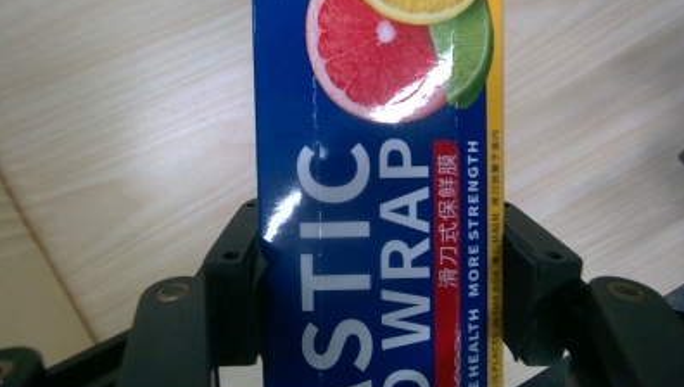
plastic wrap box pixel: (377, 251)
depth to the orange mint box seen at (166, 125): Not found
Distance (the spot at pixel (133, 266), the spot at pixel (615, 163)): 13.4 inches
